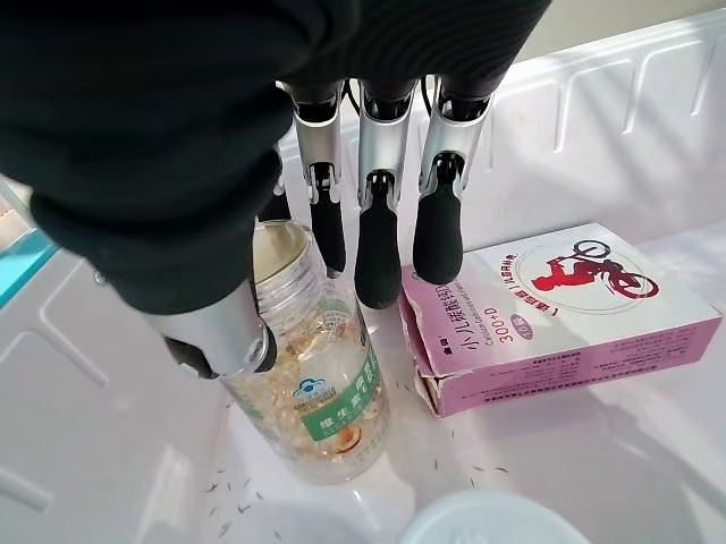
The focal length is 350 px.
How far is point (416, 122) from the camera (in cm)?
15.8
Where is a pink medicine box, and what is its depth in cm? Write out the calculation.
Pixel: (546, 305)
Opposite edges: (409, 343), (681, 284)
Size in the image = √((681 - 409)² + (343 - 284)²) = 278 px
True size ≈ 11.4 cm
Depth = focal length · true size / size in the image = 350 · 11.4 / 278 = 14.4 cm
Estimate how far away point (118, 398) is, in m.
0.117
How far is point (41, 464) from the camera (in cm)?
8.7
